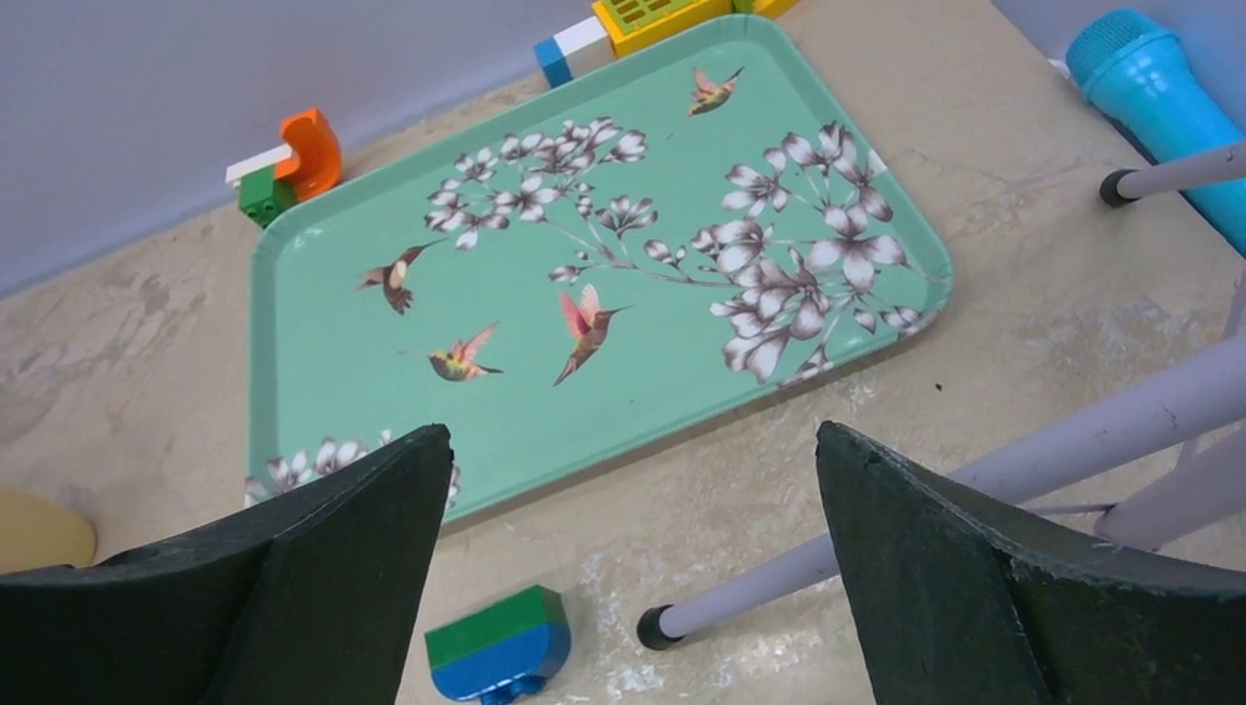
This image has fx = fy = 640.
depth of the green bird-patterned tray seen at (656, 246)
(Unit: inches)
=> approx. 16.6 in
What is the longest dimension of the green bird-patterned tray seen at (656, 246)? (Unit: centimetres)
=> approx. 44.8 cm
